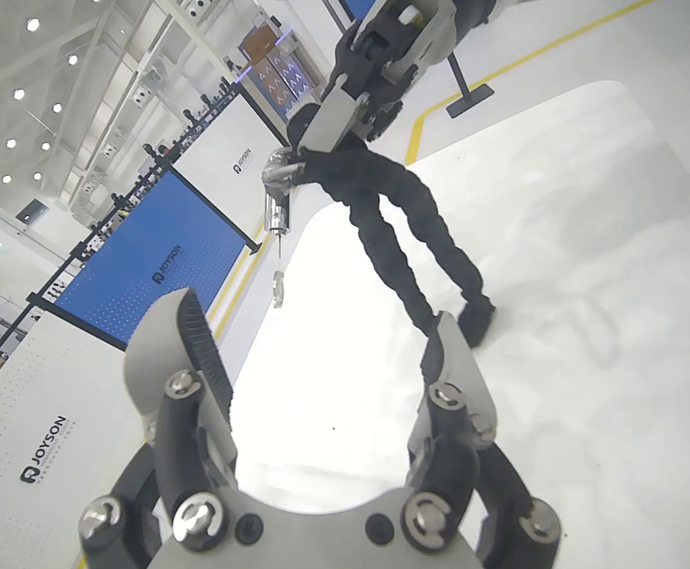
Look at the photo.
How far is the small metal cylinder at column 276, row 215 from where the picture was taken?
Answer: roughly 0.7 ft
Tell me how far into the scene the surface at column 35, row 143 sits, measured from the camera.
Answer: roughly 14.0 ft
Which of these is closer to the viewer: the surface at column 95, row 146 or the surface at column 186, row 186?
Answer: the surface at column 186, row 186
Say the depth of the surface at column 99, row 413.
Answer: roughly 6.1 ft
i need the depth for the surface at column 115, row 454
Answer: roughly 6.3 ft
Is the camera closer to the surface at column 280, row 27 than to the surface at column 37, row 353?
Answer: nope
